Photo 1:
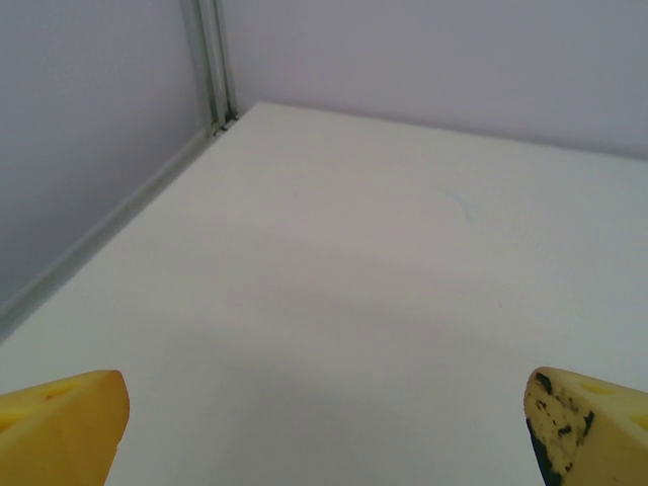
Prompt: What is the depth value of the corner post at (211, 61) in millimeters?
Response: Roughly 482 mm.

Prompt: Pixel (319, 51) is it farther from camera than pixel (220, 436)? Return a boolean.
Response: True

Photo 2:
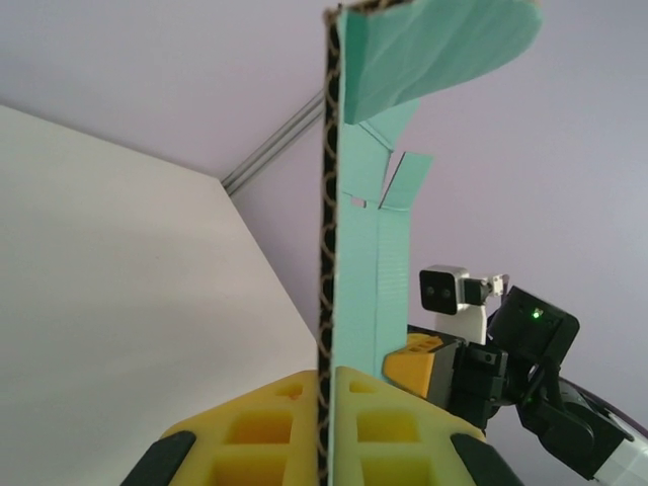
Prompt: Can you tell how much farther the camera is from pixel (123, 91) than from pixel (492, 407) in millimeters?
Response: Roughly 237 mm.

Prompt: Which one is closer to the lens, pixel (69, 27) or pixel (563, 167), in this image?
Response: Pixel (69, 27).

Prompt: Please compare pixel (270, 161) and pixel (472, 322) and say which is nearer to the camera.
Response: Pixel (472, 322).

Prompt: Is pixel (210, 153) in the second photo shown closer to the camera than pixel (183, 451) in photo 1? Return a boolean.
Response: False

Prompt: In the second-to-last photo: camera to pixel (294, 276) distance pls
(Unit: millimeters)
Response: Roughly 275 mm.

